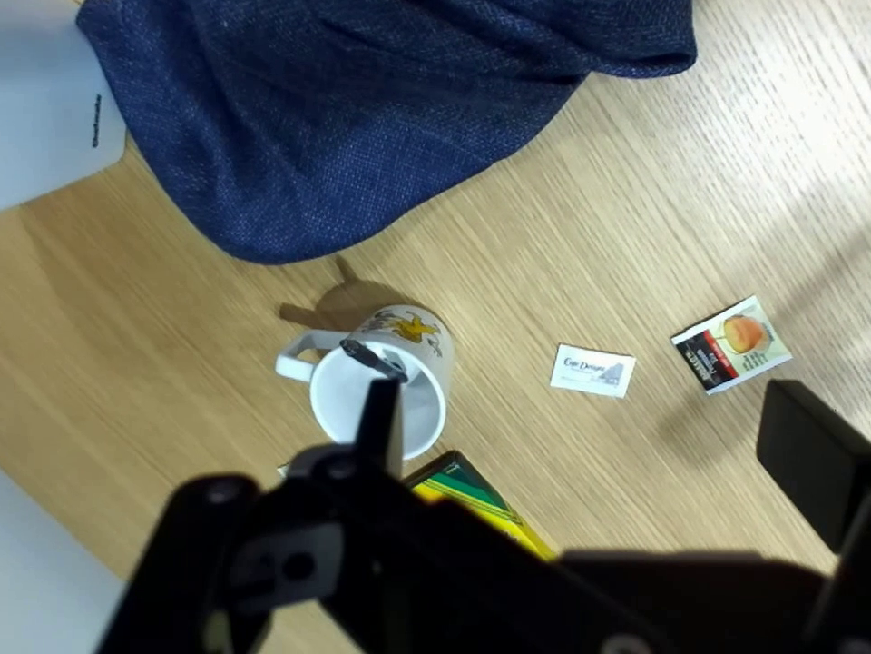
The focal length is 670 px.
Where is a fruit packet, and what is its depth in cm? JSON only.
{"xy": [729, 346], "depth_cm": 48.1}
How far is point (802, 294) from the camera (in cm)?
45.8
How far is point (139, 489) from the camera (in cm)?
66.2
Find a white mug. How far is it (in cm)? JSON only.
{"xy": [402, 332], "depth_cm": 45.5}
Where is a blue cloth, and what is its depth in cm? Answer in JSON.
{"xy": [318, 110], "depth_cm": 42.8}
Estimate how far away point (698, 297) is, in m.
0.473
